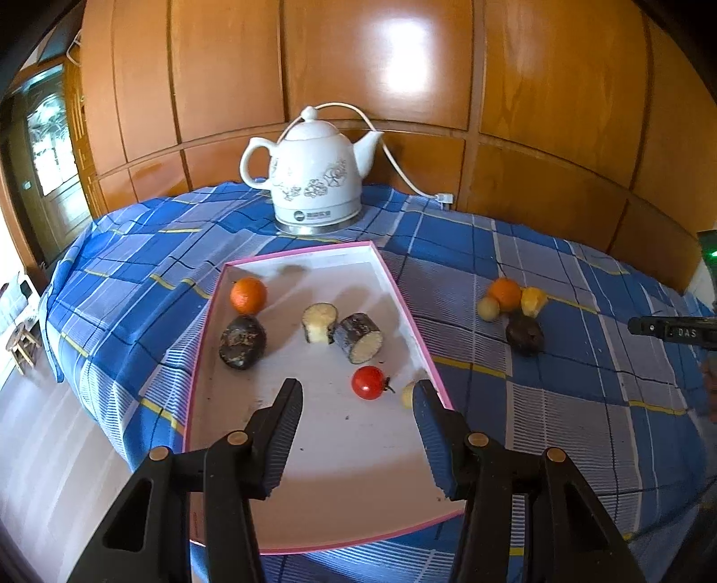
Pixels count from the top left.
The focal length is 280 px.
1. What depth does the camera see pixel column 372, row 294 at? Report lengths in centimeters.
30.1
2. What depth does the camera see pixel column 285, row 119 at? Report lengths in centimeters.
48.5
3. What depth does the camera see pixel column 386, row 116 at? Report lengths in centimeters.
42.9
